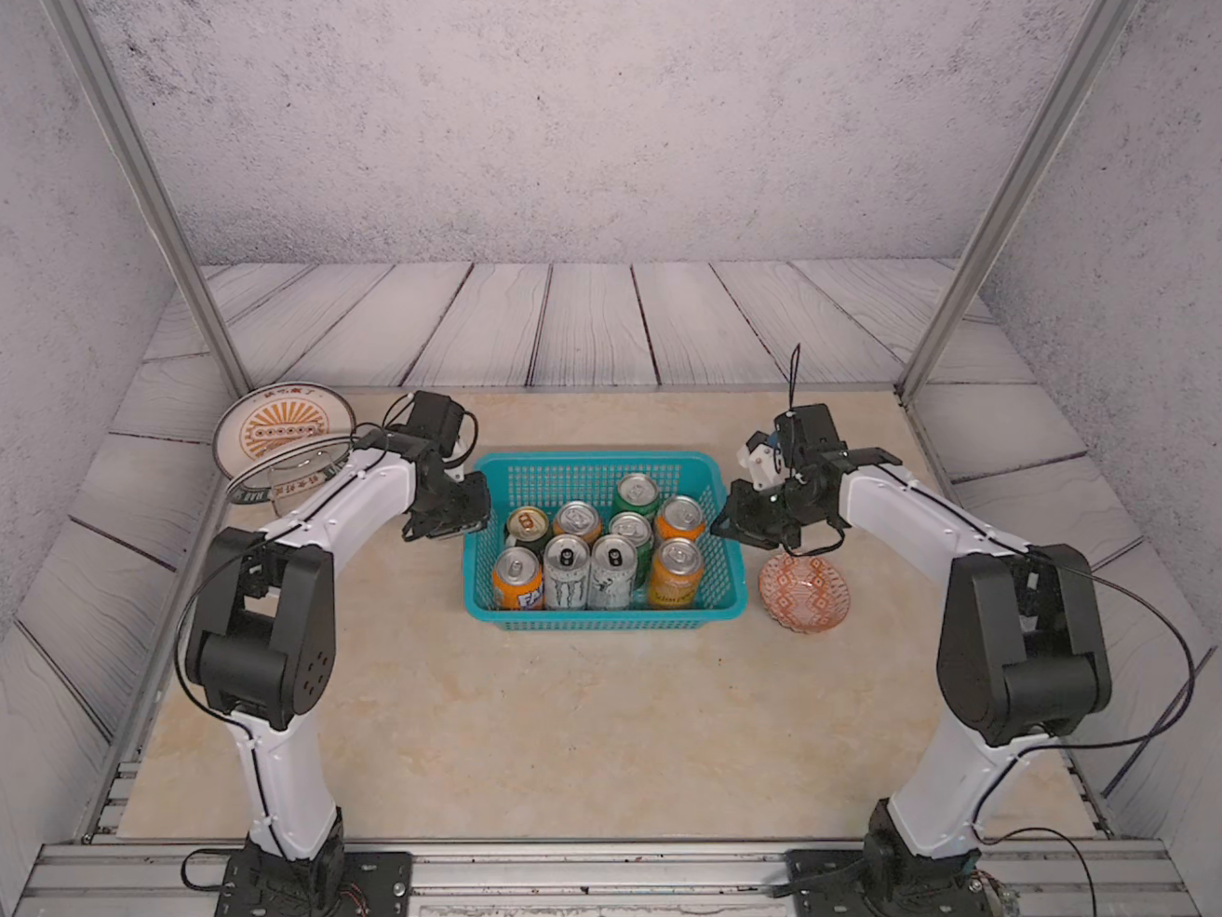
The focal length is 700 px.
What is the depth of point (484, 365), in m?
1.22
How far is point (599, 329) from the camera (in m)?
1.17
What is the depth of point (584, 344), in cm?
119.8
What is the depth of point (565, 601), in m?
0.89
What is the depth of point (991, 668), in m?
0.49
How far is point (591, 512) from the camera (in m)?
0.93
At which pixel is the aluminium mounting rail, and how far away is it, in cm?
(454, 894), 75.7 cm
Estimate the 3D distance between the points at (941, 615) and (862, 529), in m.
0.14
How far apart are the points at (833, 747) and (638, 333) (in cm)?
66.8
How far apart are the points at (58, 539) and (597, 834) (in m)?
0.69
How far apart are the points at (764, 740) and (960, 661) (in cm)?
40.2
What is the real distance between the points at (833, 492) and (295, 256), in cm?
83.0
